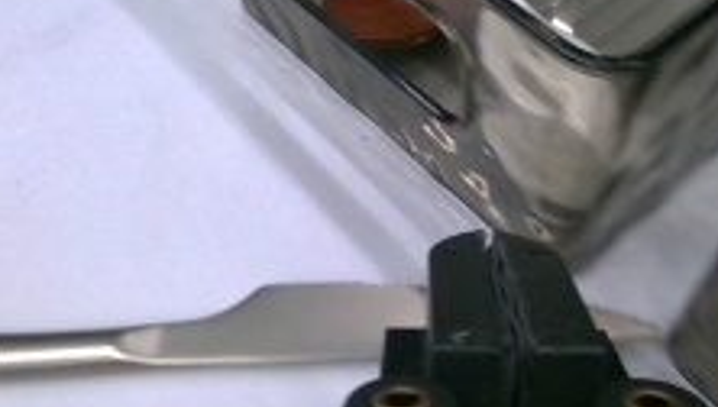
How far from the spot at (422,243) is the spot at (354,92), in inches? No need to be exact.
2
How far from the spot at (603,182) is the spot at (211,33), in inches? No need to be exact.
6
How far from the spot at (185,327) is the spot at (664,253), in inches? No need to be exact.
5
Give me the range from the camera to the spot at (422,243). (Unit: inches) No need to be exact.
7
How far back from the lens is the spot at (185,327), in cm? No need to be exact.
18
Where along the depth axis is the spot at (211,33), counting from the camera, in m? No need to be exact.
0.24
